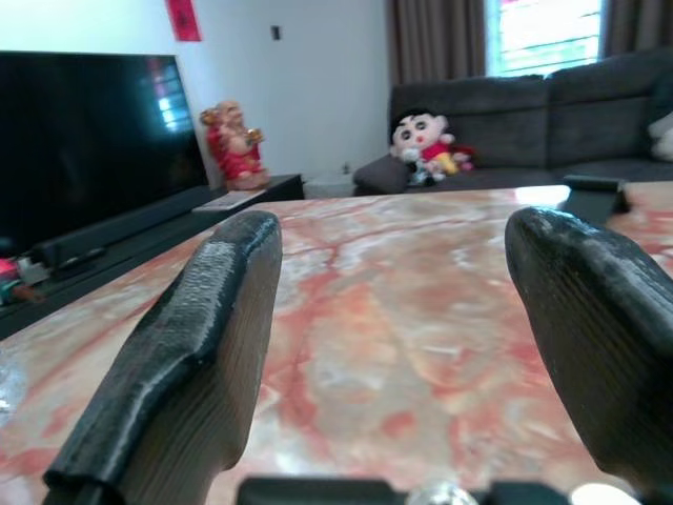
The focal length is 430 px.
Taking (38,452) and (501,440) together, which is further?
(38,452)

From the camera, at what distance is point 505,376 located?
0.32 metres

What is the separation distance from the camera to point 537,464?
0.25 m

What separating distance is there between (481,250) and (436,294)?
128 mm

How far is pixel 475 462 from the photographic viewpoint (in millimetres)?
258

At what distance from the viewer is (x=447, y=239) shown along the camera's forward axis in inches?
23.90

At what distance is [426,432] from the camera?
286 mm

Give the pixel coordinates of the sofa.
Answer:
(526, 126)

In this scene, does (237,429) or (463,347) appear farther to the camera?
(463,347)

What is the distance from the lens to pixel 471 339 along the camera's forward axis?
37.4 cm

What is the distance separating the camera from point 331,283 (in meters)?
0.53

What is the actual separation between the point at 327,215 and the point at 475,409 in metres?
0.57

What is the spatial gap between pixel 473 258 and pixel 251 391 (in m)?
0.50

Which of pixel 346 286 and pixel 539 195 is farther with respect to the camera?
pixel 539 195

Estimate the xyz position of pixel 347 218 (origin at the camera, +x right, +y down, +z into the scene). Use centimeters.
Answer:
(2.8, -5.4, 79.4)

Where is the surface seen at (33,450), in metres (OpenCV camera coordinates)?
(-0.233, 0.159, 0.336)

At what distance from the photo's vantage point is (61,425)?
35.9 cm
